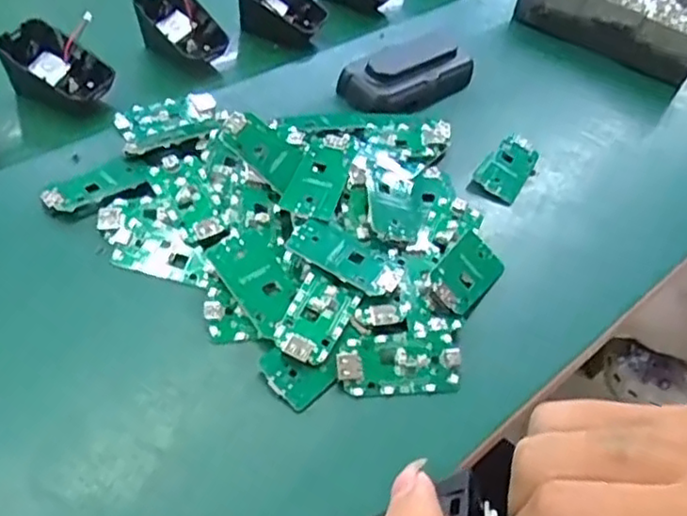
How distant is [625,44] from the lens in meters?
0.57

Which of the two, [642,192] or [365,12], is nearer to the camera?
[642,192]

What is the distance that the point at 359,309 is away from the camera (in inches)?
14.04

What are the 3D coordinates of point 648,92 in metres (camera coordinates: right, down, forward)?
(0.257, -0.139, 0.563)

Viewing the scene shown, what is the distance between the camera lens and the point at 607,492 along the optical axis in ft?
0.59

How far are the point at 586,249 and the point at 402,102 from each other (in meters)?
0.16

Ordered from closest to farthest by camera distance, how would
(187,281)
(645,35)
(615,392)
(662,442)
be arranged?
(662,442) < (187,281) < (645,35) < (615,392)

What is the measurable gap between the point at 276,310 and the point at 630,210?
0.884 feet

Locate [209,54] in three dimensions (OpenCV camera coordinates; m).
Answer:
(-0.100, -0.152, 0.498)

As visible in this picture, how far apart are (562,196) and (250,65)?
0.897ft

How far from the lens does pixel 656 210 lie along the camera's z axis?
470 mm

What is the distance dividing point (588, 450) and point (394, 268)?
7.68 inches

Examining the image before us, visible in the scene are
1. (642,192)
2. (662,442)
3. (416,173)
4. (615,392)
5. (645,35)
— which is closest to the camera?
(662,442)

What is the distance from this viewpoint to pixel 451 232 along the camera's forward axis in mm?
405

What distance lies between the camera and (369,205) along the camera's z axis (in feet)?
1.28

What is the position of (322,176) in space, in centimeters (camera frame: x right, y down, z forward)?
(-1.3, -4.9, 40.0)

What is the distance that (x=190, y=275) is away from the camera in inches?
14.37

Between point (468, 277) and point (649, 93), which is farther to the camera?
point (649, 93)

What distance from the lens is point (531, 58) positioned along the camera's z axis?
57.7cm

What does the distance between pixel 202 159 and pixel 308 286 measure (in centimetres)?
11.0

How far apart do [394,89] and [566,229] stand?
0.15 m

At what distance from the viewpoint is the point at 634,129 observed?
529 millimetres

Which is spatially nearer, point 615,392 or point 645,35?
point 645,35
